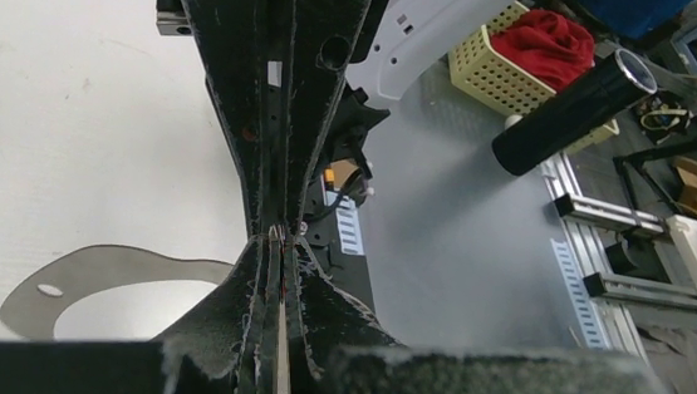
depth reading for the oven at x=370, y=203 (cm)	oven not found
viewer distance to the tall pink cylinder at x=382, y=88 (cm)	tall pink cylinder not found
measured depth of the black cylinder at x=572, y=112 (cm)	74.6
